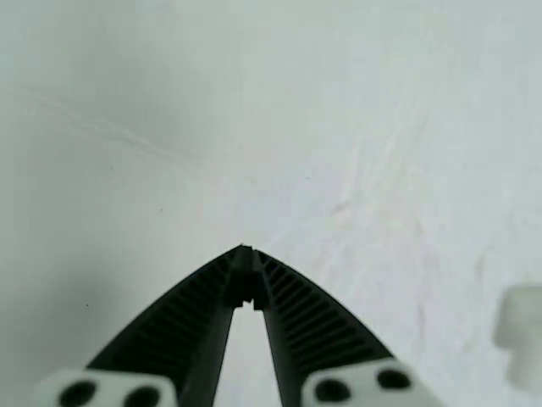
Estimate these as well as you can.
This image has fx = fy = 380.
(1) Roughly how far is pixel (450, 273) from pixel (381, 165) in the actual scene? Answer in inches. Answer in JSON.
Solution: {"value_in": 2.9}
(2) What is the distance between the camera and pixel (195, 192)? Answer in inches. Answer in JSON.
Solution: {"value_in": 9.2}
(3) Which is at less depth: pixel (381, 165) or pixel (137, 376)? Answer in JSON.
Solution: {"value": "pixel (137, 376)"}
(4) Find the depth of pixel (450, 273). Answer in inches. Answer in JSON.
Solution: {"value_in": 8.7}
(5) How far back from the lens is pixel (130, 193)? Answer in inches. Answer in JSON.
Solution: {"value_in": 9.3}
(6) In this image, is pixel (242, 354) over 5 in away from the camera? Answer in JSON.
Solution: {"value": true}
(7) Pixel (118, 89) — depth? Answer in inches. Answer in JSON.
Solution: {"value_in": 9.5}
